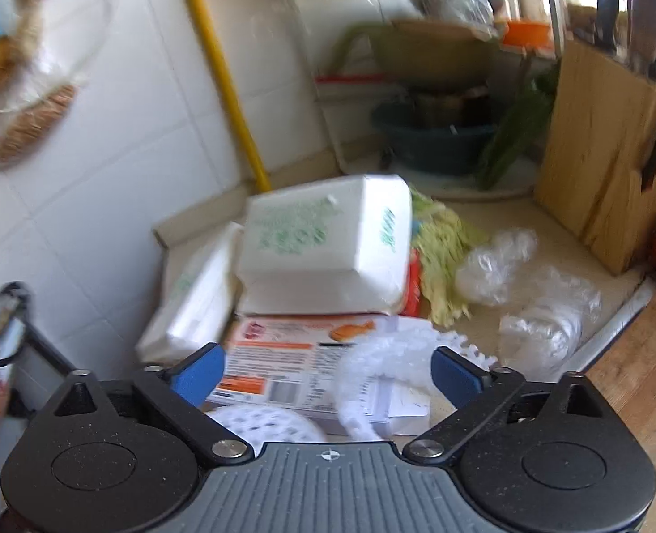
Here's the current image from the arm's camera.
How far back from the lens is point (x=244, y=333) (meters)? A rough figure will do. It's 0.27 m away.
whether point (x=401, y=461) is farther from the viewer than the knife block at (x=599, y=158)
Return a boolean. False
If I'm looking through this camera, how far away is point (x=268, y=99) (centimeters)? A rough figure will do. The camera is 44 cm from point (x=268, y=99).
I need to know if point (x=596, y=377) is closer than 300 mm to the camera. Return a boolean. True
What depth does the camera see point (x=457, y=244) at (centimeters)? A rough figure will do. 32 cm, roughly.
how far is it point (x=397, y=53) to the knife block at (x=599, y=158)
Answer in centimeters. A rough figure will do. The distance is about 26 cm.
